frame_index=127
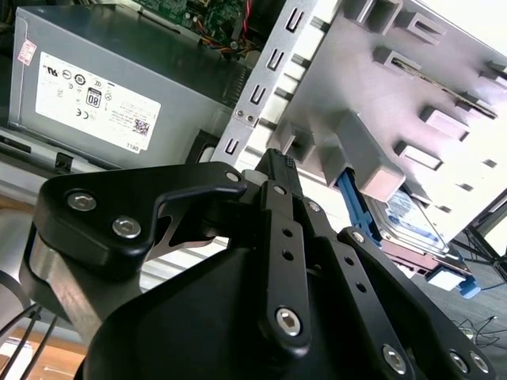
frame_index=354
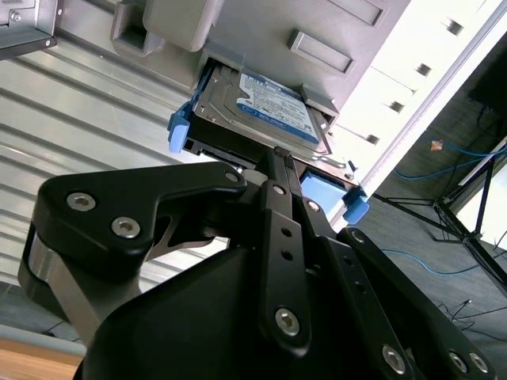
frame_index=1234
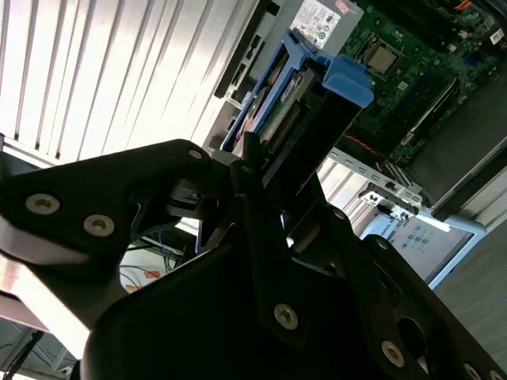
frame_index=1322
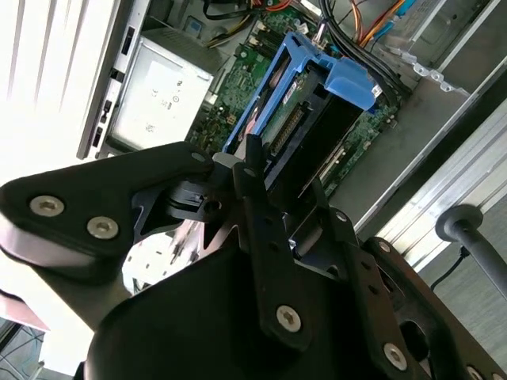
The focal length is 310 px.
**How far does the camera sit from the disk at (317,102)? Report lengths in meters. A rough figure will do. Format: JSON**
{"answer_m": 0.12}

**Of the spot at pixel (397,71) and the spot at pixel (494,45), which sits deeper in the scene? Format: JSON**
{"answer": "spot at pixel (397,71)"}

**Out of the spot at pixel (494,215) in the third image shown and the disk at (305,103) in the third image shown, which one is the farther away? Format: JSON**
{"answer": "spot at pixel (494,215) in the third image shown"}

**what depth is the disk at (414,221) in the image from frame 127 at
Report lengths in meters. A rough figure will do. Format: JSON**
{"answer_m": 0.31}

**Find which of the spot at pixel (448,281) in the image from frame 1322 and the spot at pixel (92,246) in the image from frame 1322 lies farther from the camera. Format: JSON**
{"answer": "spot at pixel (448,281) in the image from frame 1322"}

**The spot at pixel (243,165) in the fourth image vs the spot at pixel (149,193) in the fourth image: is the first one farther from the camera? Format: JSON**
{"answer": true}

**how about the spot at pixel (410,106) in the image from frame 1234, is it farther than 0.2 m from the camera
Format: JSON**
{"answer": true}

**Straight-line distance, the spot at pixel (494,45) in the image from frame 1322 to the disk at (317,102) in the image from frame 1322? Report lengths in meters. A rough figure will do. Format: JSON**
{"answer_m": 0.33}

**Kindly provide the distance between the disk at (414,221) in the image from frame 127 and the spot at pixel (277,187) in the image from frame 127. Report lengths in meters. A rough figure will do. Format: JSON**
{"answer_m": 0.25}

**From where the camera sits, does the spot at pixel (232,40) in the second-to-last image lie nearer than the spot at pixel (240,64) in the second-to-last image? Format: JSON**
{"answer": false}

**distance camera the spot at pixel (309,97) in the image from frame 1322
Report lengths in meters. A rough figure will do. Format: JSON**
{"answer_m": 0.12}

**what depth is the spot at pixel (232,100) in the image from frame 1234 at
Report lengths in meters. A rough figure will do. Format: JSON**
{"answer_m": 0.37}

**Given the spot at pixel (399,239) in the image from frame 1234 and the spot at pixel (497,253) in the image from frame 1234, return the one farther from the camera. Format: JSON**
{"answer": "spot at pixel (497,253) in the image from frame 1234"}

